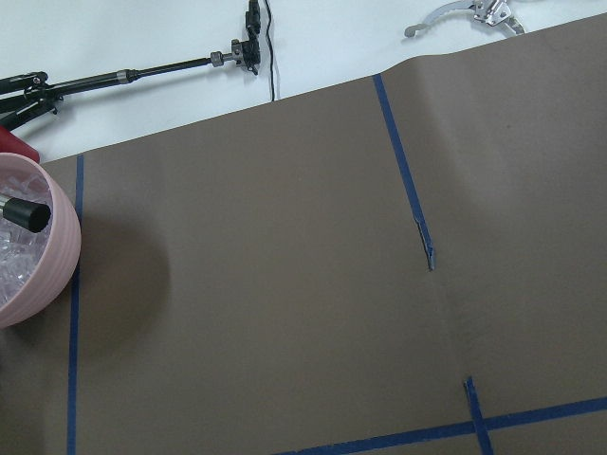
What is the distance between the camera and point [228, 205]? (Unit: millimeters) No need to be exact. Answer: 515 mm.
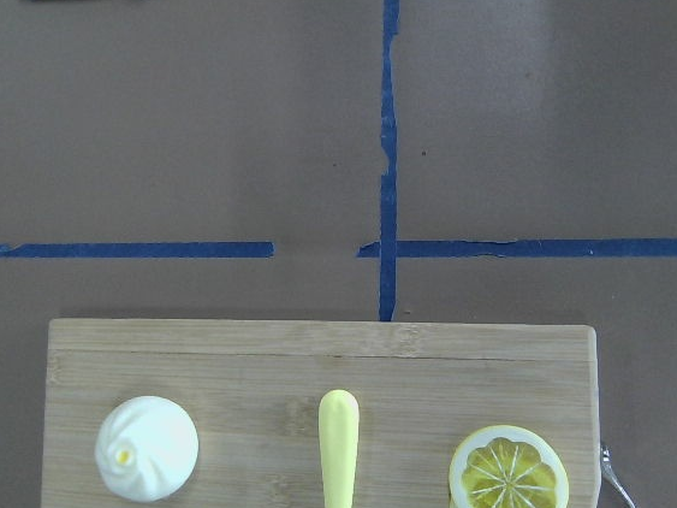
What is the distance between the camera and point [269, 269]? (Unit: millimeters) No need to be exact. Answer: 349 mm.
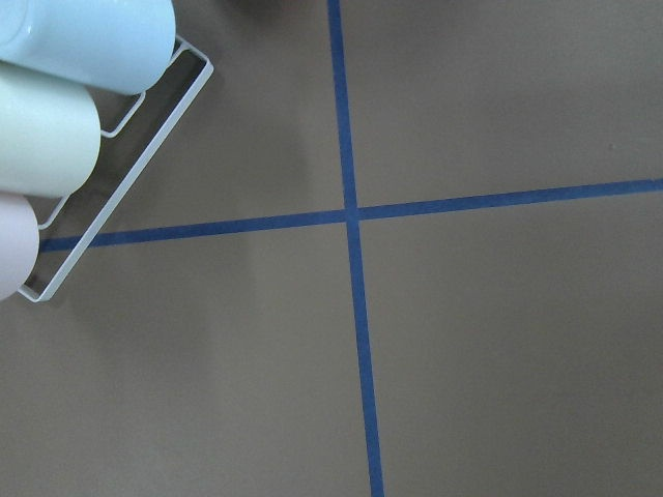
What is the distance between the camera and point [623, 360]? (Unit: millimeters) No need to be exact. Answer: 373 mm.
